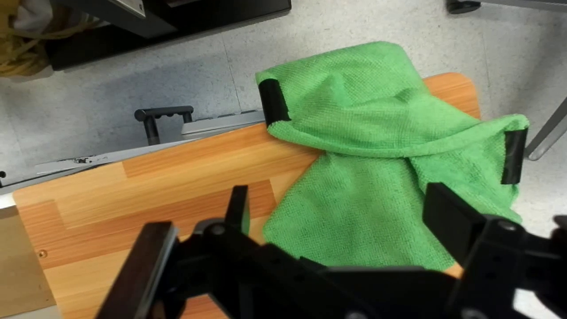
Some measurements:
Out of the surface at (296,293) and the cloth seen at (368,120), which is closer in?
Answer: The surface at (296,293).
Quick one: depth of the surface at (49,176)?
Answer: 0.30 m.
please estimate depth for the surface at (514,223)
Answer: 0.12 m.
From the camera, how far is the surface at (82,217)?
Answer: 0.29 m.
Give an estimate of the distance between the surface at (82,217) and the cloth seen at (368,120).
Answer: 0.26 m.
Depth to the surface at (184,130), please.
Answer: 0.39 m.
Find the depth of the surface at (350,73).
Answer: 0.27 m.
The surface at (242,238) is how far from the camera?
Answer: 0.11 m.
